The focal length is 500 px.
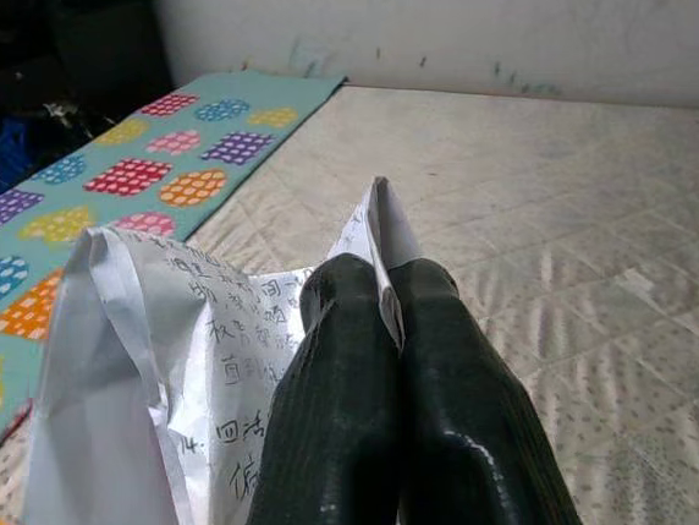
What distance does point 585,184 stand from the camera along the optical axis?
859 mm

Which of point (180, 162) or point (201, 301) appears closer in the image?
point (201, 301)

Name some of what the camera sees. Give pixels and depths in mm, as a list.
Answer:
- crumpled paper (183,335): 90 mm

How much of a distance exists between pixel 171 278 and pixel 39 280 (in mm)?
764

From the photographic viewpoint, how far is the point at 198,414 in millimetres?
83

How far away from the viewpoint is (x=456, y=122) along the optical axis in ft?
3.558

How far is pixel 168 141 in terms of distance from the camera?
3.520 ft

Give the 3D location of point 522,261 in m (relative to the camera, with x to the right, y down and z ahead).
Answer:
(0.240, -0.001, 0.703)

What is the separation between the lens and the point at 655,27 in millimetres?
1039

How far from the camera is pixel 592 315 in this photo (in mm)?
615

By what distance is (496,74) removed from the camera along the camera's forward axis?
3.936 ft

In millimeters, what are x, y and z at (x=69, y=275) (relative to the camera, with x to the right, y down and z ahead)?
(-52, 3, 92)

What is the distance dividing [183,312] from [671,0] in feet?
4.099

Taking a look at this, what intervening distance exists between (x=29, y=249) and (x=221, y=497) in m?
0.874

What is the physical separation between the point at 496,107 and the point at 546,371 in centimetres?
76.5

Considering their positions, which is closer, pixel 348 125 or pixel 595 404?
pixel 595 404

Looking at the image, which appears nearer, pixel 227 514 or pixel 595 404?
pixel 227 514

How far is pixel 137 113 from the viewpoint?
1.207m
